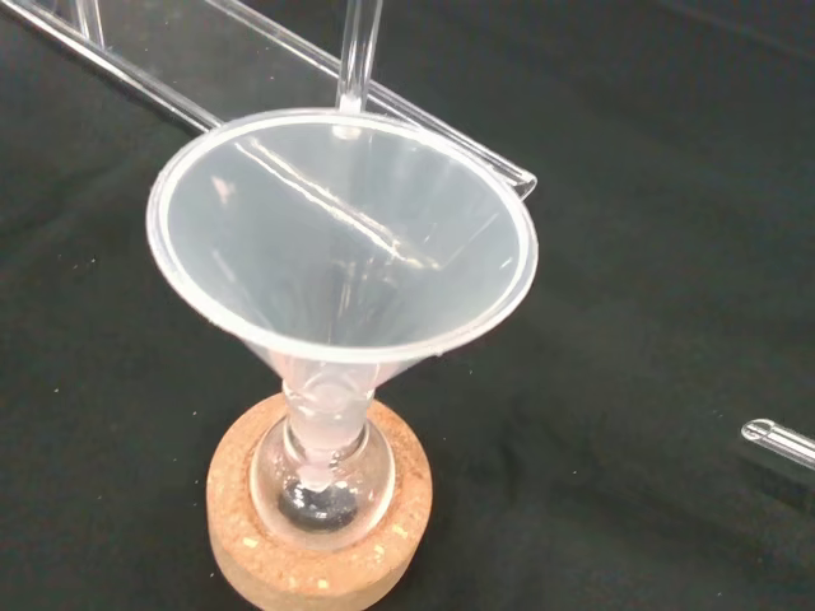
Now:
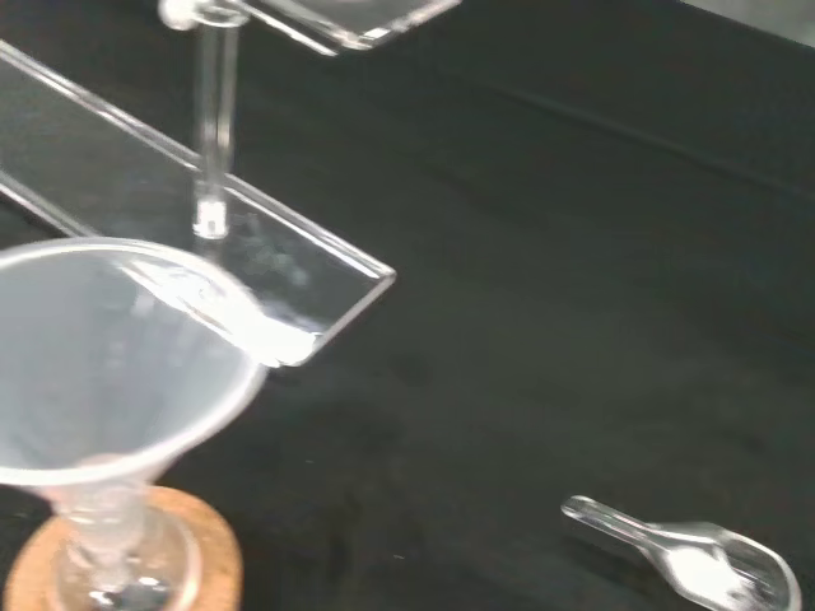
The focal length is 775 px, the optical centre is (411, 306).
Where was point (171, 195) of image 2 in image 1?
[301, 93]
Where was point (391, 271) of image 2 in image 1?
[531, 178]
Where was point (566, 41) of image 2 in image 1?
out of view
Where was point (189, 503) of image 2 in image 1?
[372, 407]
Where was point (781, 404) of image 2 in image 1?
out of view
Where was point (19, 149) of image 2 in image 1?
[142, 40]
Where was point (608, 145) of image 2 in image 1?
[745, 55]
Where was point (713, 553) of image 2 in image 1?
out of view
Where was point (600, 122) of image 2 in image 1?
[735, 31]
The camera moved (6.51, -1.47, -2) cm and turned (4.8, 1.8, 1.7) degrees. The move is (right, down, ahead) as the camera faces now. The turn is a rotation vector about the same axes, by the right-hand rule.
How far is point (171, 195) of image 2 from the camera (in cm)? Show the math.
Match in image 1: (301, 93)
Lens distortion: small
Corrected for the turn = (301, 93) rotated by (-4.8, -1.8, -1.7) degrees = (273, 164)
Disparity in x = 273 - 171 = 102 px
Pixels from centre = 273 - 411 = -138 px
Depth = (focal length * move right - pixels from centre * move ahead) / disparity = (775 * 6.51 - (-138) * (-2)) / 102 = (5045.25 - 276) / 102 = 4769.25 / 102 = 46.8 cm
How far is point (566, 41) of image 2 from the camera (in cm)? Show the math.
Match in image 1: out of view, so can't triangulate
Estimated depth ≈ 66.4 cm
